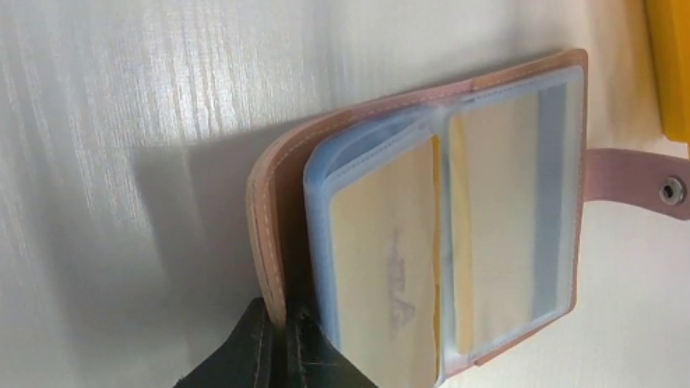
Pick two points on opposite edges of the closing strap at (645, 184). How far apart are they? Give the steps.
Real size ≈ 1.9 cm
Endpoints: (641, 206), (651, 153)
Apparent size = √((651 − 641)² + (206 − 153)²) = 54 px
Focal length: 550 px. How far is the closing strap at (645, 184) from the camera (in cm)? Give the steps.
Distance = focal length × real size ÷ apparent size = 550 × 1.9 ÷ 54 = 19.4 cm
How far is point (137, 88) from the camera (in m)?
0.118
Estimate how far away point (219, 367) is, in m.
0.095
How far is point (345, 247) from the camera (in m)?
0.125
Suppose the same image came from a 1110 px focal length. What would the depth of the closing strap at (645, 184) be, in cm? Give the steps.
Distance = focal length × real size ÷ apparent size = 1110 × 1.9 ÷ 54 = 39.1 cm
